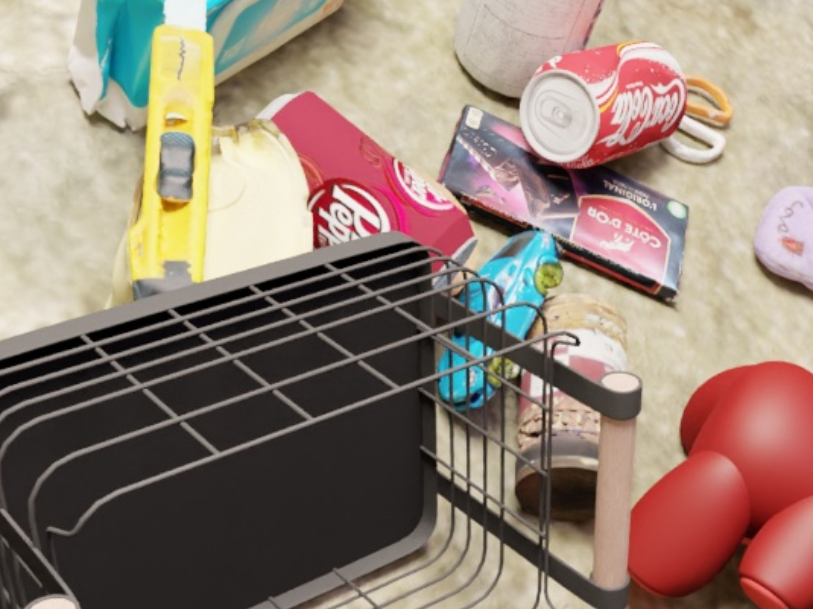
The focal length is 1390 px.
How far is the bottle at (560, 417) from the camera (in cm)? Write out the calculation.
Endpoints: (592, 297), (539, 516)
Actual span ~ 11.5 cm
Span in the image = sqrt((592 - 539)**2 + (516 - 297)**2) = 225 px
Distance from the camera = focal length * actual span / span in the image = 1390 * 11.5 / 225 = 71.0 cm
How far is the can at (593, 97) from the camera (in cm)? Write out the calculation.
Endpoints: (520, 103), (687, 103)
Actual span ~ 9.7 cm
Span in the image = 687 - 520 = 167 px
Distance from the camera = focal length * actual span / span in the image = 1390 * 9.7 / 167 = 80.7 cm
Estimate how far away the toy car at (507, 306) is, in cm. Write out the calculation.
Endpoints: (537, 229), (451, 407)
Actual span ~ 10.2 cm
Span in the image = sqrt((537 - 451)**2 + (407 - 229)**2) = 198 px
Distance from the camera = focal length * actual span / span in the image = 1390 * 10.2 / 198 = 71.6 cm
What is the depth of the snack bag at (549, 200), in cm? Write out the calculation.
Endpoints: (447, 150), (683, 259)
Actual span ~ 15.1 cm
Span in the image = sqrt((683 - 447)**2 + (259 - 150)**2) = 260 px
Distance from the camera = focal length * actual span / span in the image = 1390 * 15.1 / 260 = 80.7 cm
